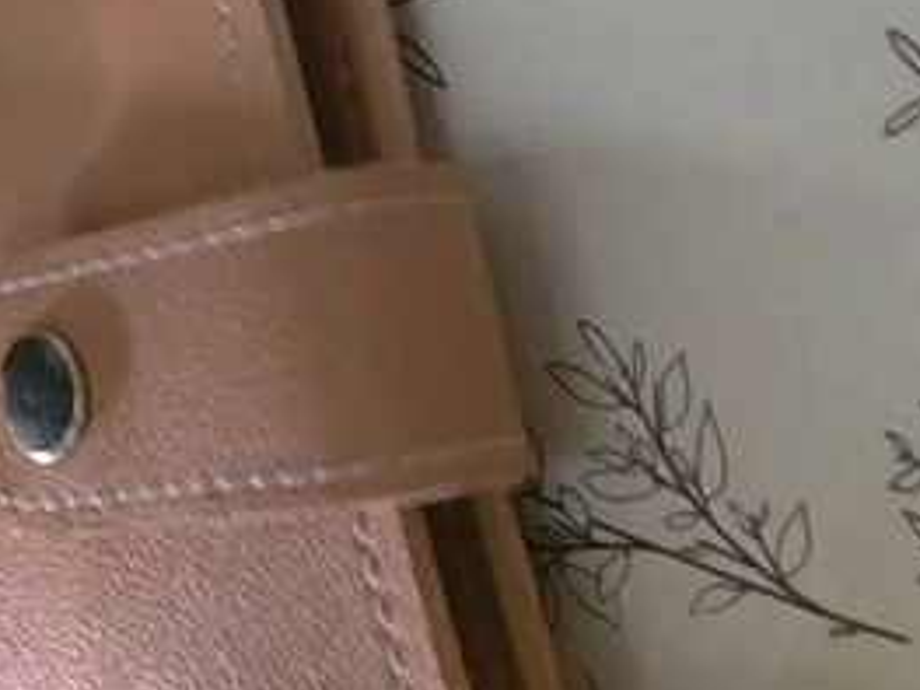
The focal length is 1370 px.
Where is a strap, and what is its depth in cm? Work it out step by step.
Pixel: (267, 348)
Edge pixels: (199, 209), (259, 511)
Size in the image = √((259 - 199)² + (511 - 209)²) = 308 px
Physical size ≈ 2.1 cm
Depth = focal length × physical size / size in the image = 1370 × 2.1 / 308 = 9.3 cm
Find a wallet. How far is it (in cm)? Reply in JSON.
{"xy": [159, 527], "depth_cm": 10.3}
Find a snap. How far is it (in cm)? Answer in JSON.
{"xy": [43, 394], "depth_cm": 10.1}
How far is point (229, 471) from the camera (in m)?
0.092
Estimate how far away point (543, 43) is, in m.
0.098
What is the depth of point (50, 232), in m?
0.109
